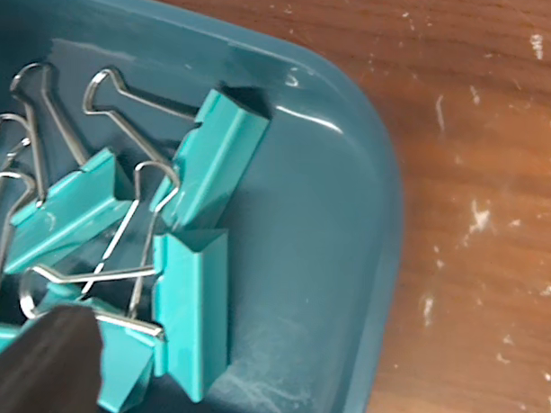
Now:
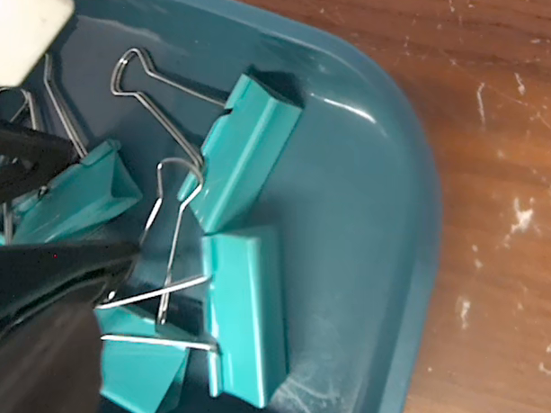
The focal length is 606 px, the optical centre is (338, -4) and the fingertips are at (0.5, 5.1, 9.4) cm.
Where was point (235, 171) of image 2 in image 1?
[206, 178]
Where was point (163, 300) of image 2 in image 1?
[132, 295]
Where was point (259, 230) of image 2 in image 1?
[218, 231]
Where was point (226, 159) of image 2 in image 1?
[197, 167]
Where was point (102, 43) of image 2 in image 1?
[79, 64]
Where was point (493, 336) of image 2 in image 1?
[454, 330]
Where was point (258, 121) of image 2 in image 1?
[227, 132]
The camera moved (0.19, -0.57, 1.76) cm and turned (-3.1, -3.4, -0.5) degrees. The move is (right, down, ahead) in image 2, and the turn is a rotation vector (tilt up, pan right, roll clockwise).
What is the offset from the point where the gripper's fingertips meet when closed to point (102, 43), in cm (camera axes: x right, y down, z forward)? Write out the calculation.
In image 1: (79, 64)
Lens distortion: small
Without the rotation = (79, 64) rotated by (3.1, 3.4, 0.5) degrees = (121, 28)
Disparity in x = 121 − 102 = 19 px
Pixels from centre = 121 − 338 = -217 px
Depth = (focal length × move right − pixels from centre × move ahead) ÷ disparity = (606 × 0.19 − (-217) × 1.76) ÷ 19 = (115.14 − (-381.92)) ÷ 19 = 497.06 ÷ 19 = 26.2 cm
Right of the camera ≈ -10.3 cm
Down from the camera ≈ 1.9 cm
From the fingertips = (right, down, depth) − fingertips = (-10.3, 1.9, 26.2) − (0.5, 5.1, 9.4) = (-10.8, -3.2, 16.8) cm
Between the fingers? no
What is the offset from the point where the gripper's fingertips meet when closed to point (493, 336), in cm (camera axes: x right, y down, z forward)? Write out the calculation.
In image 1: (454, 330)
Lens distortion: small
Without the rotation = (454, 330) rotated by (3.1, 3.4, 0.5) degrees = (485, 294)
Disparity in y = 294 − 336 = -42 px
Pixels from centre = 294 − (-4) = 298 px
Depth = (focal length × move down − pixels from centre × move ahead) ÷ disparity = (606 × (-0.57) − 298 × 1.76) ÷ (-42) = (-345.42 − 524.48) ÷ (-42) = -869.9 ÷ (-42) = 20.7 cm
Right of the camera ≈ 5.3 cm
Down from the camera ≈ 10.8 cm
From the fingertips = (right, down, depth) − fingertips = (5.3, 10.8, 20.7) − (0.5, 5.1, 9.4) = (4.8, 5.7, 11.3) cm
Between the fingers? no
